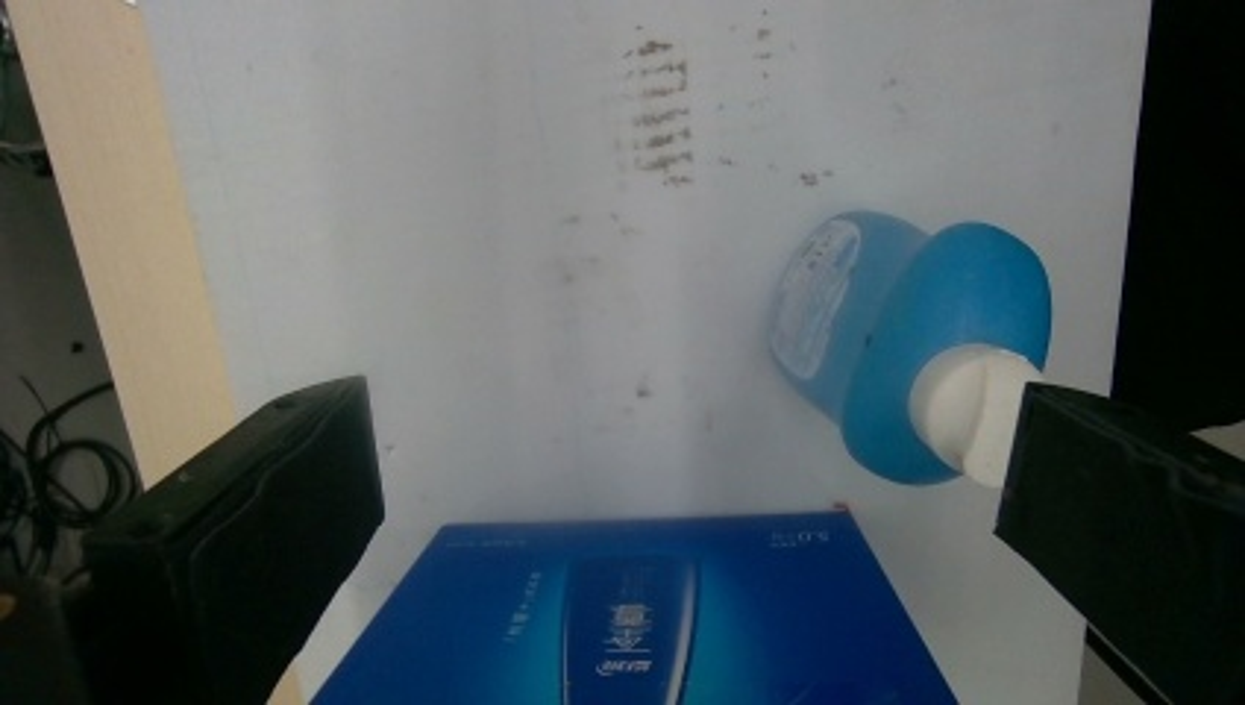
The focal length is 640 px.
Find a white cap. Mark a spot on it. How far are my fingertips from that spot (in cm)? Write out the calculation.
Where the fingertips would meet: at (680, 389), depth ≈ 11.2 cm
White cap: at (970, 383), depth ≈ 15.9 cm
Ahead = object depth - fingertip depth = 15.9 - 11.2 = 4.7 cm
Right of the fingertips ≈ 7.8 cm
Down from the fingertips ≈ 0.1 cm
Straight-line distance = √(ahead² + right² + down²) = √(4.7² + 7.8² + 0.1²) = 9.1 cm
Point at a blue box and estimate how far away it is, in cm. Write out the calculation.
Pixel: (723, 609)
Edges: (383, 606), (899, 606)
Size in pixels = 899 - 383 = 516 px
Real size ≈ 24.2 cm
Depth = focal length · real size / size in pixels = 640 · 24.2 / 516 = 30.0 cm
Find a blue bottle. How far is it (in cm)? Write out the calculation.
Pixel: (899, 298)
Edges: (839, 423), (979, 223)
Size in pixels = √((979 - 839)² + (423 - 223)²) = 244 px
Real size ≈ 7.2 cm
Depth = focal length · real size / size in pixels = 640 · 7.2 / 244 = 18.9 cm
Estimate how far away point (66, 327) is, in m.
1.15
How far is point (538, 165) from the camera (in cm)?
33.6
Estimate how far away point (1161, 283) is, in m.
0.39
